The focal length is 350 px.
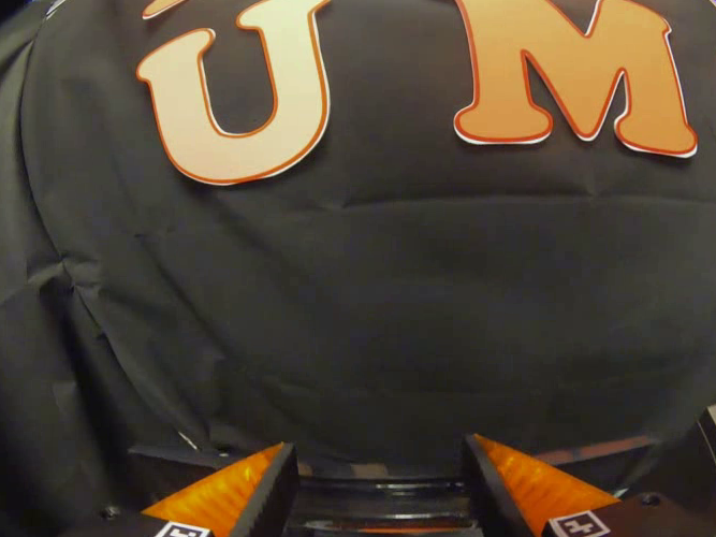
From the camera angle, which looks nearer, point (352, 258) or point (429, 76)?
point (429, 76)

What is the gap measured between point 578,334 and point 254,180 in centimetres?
55.6

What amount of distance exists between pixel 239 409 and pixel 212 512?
75.1cm

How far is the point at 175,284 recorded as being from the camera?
578 millimetres

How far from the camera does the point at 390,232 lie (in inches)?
17.72

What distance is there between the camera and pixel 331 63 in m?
0.351

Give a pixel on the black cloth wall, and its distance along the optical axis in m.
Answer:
(367, 315), 0.522 m

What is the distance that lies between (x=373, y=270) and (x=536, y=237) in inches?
9.04

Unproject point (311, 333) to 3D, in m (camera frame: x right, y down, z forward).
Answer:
(-0.078, 0.123, 0.565)

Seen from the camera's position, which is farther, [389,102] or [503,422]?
[503,422]

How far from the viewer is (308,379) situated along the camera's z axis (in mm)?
624

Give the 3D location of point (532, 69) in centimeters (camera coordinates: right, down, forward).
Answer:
(19.7, -27.7, 29.9)

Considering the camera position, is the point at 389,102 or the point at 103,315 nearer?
the point at 389,102

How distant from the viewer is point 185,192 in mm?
484

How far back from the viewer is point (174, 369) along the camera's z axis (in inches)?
25.13

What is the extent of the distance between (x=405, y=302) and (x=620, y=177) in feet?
1.230

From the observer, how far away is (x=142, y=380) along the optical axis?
586mm

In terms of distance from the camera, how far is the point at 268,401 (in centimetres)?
68.7
